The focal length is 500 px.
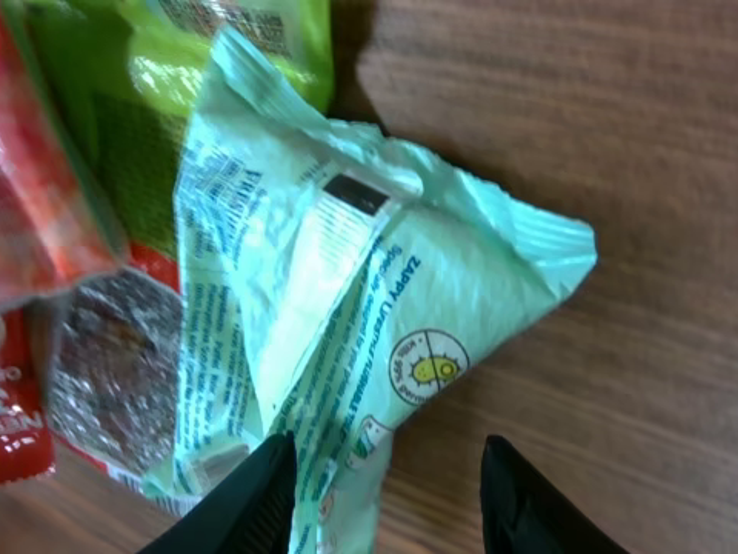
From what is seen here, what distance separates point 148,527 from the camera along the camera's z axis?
8.57 inches

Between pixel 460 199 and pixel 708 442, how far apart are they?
0.07 metres

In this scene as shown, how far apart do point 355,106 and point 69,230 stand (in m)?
0.07

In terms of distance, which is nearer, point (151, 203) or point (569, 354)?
point (569, 354)

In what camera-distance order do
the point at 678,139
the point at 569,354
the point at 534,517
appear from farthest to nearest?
the point at 569,354, the point at 678,139, the point at 534,517

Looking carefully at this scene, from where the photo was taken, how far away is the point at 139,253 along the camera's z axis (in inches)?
5.57

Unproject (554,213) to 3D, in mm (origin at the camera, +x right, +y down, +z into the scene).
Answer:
(38, -13, 102)

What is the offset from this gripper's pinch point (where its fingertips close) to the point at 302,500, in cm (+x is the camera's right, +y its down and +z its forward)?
(-1.7, 1.0, 0.5)

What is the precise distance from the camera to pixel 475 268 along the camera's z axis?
0.09 meters

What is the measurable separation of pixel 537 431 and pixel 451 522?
0.04 metres

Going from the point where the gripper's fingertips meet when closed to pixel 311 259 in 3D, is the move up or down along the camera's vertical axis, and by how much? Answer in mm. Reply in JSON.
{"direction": "up", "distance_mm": 38}

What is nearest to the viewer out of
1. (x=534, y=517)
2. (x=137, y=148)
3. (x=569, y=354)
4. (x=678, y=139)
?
(x=534, y=517)

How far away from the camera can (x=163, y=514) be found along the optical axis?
208 millimetres

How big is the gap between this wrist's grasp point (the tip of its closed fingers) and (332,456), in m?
0.01

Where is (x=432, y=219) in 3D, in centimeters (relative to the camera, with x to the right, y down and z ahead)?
(1.1, -1.0, 8.8)

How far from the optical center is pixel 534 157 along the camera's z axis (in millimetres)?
100

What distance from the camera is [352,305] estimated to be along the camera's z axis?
0.293 ft

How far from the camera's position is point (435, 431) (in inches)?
5.25

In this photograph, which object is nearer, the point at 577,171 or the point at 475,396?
the point at 577,171

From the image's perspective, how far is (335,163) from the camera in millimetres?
97

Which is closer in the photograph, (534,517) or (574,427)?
(534,517)

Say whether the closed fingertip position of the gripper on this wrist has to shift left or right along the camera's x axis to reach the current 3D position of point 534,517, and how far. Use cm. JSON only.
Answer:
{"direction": "right", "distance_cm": 1.8}

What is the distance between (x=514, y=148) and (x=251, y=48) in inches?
2.33

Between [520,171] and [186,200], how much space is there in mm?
70

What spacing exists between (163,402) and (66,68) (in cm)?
9.5

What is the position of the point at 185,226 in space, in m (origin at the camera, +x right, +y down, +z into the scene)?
(-0.039, -0.011, 0.107)

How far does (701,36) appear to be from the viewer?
0.269 ft
